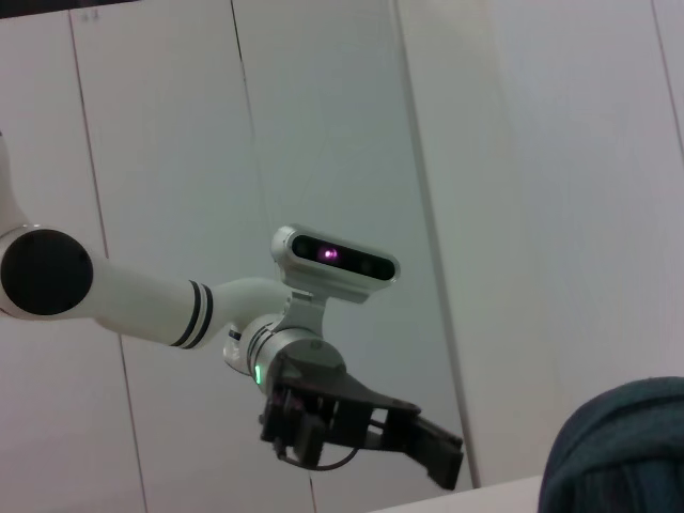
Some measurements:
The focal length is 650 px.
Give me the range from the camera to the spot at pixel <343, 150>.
151.1 cm
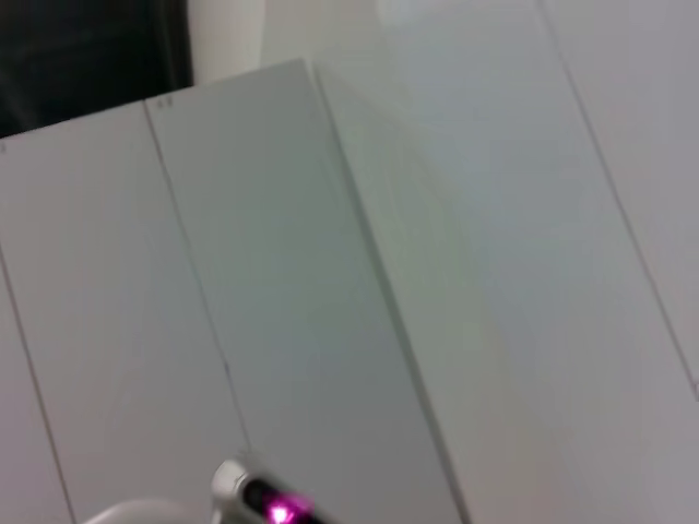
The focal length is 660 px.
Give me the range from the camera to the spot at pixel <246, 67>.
201.0 cm
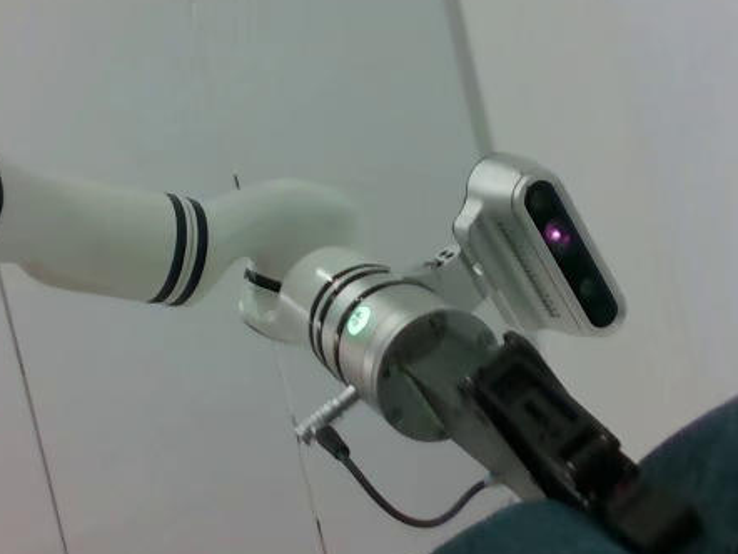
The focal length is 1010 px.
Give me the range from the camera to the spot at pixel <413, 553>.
157.6 cm
